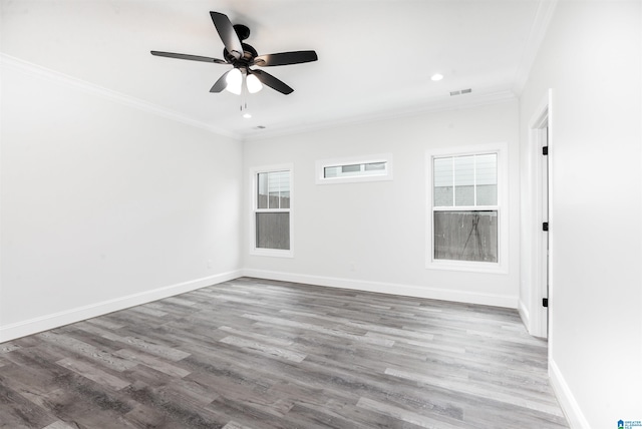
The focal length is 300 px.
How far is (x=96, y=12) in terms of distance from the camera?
2.35 m

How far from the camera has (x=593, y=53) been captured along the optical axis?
5.01 feet

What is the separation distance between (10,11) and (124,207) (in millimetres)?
2233

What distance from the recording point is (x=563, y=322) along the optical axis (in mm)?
1979

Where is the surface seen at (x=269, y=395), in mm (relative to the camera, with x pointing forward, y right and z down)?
(2061, -356, 1248)

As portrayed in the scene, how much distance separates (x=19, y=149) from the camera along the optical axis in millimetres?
3068

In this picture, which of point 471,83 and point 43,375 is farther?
point 471,83

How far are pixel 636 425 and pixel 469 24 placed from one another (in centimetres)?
273

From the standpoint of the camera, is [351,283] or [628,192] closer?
[628,192]

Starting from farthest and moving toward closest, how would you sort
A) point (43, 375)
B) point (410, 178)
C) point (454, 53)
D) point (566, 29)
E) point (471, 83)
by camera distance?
point (410, 178) → point (471, 83) → point (454, 53) → point (43, 375) → point (566, 29)

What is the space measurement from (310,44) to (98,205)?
126 inches

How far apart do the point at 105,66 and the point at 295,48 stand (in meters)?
2.05

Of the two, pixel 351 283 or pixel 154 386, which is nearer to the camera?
pixel 154 386

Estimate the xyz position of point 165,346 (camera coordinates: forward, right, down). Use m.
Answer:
(2.84, -1.48, 1.25)

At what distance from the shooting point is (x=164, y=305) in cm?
414

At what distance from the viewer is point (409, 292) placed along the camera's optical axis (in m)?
4.45

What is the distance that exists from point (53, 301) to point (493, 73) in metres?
5.51

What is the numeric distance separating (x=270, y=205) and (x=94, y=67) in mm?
3389

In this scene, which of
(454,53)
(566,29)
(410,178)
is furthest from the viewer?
(410,178)

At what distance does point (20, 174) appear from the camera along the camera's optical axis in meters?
3.08

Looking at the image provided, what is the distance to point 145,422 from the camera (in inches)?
70.7

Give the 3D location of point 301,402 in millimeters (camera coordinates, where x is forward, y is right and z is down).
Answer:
(1979, -129, 1245)

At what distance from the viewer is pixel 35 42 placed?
274cm
